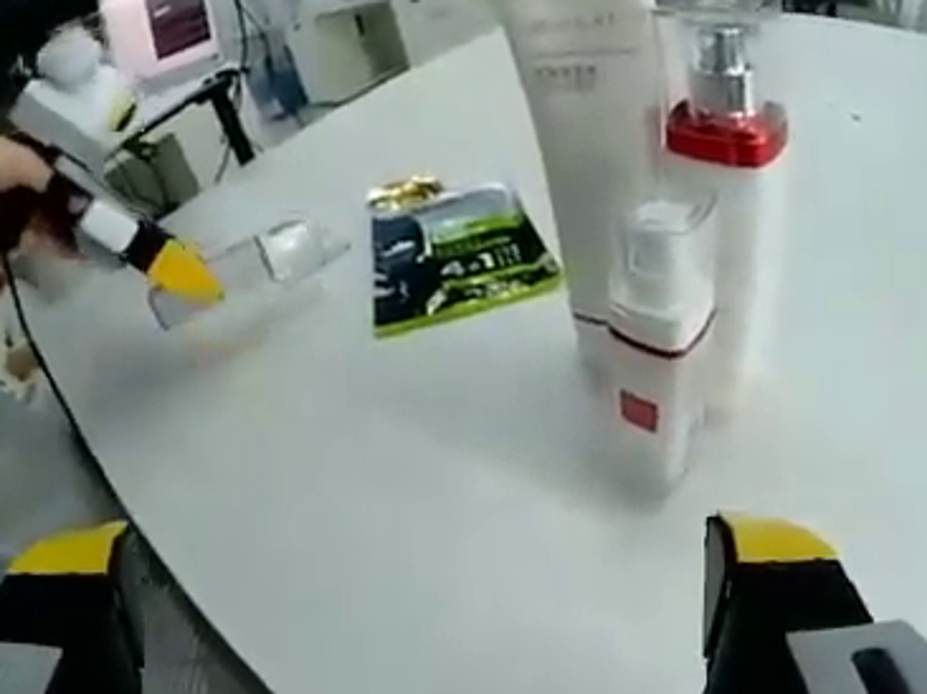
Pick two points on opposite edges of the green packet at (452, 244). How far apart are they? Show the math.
Actual span ~ 11.3 cm
Edges: (376, 264), (531, 224)
Span in the image = sqrt((531 - 376)**2 + (264 - 224)**2) = 160 px
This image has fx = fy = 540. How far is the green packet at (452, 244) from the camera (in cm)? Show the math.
Depth = focal length * actual span / span in the image = 540 * 11.3 / 160 = 38.1 cm
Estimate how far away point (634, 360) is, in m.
0.15
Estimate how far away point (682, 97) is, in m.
0.15
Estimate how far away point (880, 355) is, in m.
0.19
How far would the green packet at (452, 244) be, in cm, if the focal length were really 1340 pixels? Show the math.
Depth = focal length * actual span / span in the image = 1340 * 11.3 / 160 = 94.6 cm
